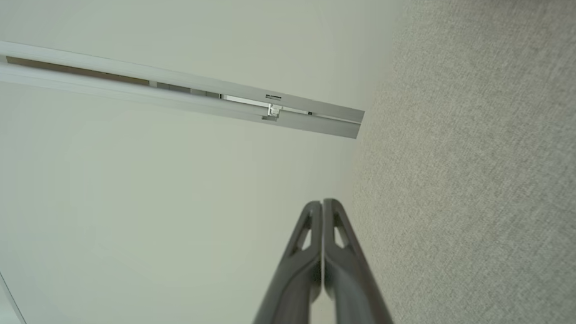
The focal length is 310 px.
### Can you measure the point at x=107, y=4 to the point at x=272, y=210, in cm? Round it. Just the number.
59

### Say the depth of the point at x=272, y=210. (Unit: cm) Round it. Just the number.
88

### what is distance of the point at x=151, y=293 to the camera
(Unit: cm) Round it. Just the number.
103

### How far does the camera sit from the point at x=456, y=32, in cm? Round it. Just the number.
23

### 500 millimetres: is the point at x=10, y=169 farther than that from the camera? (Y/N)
Y

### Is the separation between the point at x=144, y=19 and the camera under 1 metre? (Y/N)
Y

